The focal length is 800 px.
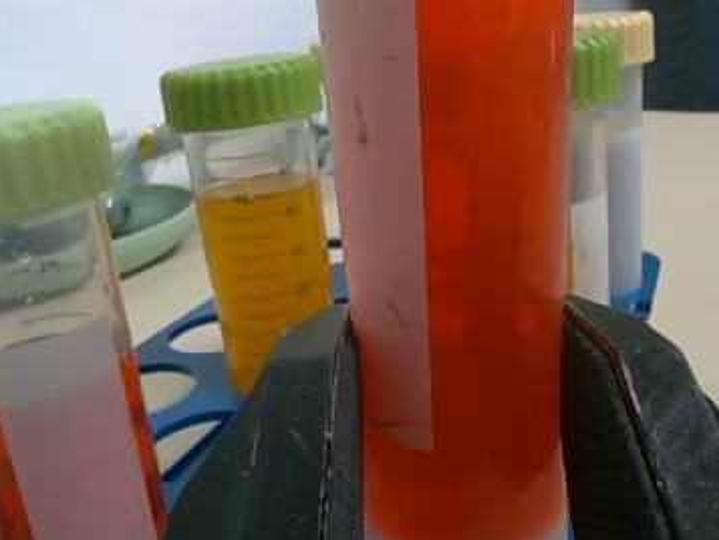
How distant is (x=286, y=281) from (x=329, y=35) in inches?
3.93

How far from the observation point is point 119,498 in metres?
0.12

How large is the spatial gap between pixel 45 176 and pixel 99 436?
3.9 cm

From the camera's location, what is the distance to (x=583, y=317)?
3.53 inches

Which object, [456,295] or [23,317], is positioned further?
[23,317]

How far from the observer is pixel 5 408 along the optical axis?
11.1 centimetres

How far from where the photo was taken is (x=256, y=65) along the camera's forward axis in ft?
0.54

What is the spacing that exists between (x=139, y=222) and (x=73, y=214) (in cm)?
40.0

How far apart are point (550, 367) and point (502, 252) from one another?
0.02 m

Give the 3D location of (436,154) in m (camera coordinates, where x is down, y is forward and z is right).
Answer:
(-0.012, 0.080, 0.008)

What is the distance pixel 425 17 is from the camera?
0.08m

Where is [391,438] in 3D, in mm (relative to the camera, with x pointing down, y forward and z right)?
(20, 93, 4)

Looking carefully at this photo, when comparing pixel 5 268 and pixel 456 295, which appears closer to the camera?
pixel 456 295

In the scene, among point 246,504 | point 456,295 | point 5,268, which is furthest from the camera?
point 5,268

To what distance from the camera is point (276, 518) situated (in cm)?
6.2

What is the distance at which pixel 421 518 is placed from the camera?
0.312ft

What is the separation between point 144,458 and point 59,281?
34 mm

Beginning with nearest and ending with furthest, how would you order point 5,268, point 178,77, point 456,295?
point 456,295, point 5,268, point 178,77

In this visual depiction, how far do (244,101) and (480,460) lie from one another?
97 millimetres

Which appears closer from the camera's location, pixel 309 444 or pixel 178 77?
pixel 309 444

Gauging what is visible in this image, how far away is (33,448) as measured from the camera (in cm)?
11.3

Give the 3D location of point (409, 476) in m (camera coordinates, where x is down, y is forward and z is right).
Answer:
(0.024, 0.094, 0.006)

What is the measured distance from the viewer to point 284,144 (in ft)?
0.55
